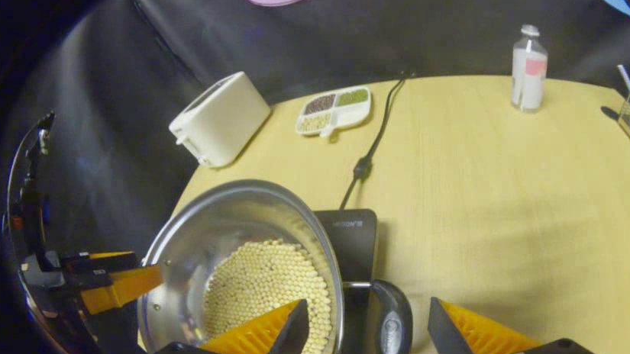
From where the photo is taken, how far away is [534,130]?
11.00 inches

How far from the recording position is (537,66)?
0.734 feet

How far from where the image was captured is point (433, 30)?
383 mm

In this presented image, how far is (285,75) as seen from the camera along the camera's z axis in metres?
0.600

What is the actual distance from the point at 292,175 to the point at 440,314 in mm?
344

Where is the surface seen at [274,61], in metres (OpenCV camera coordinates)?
(-0.118, -0.336, 0.567)

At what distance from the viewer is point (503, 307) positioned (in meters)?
0.158

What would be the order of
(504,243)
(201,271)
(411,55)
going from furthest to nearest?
(411,55) → (201,271) → (504,243)

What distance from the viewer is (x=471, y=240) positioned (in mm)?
225

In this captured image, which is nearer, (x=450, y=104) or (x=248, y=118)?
(x=450, y=104)

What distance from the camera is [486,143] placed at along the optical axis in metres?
0.305

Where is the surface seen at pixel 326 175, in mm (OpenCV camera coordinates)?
(18, -2, 385)

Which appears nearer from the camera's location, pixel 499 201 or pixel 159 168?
pixel 499 201

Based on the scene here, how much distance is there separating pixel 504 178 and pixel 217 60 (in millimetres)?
727

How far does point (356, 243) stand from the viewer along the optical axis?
0.235 m

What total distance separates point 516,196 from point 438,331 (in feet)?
0.780

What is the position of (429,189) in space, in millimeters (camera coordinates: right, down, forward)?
(147, 16, 294)

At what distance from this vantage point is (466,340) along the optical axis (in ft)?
0.231

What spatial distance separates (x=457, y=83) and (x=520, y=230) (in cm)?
39.0

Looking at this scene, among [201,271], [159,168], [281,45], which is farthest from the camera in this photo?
[159,168]

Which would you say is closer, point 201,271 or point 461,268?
point 461,268

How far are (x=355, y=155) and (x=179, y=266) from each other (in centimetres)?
31.6

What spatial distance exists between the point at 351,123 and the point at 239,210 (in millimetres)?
274
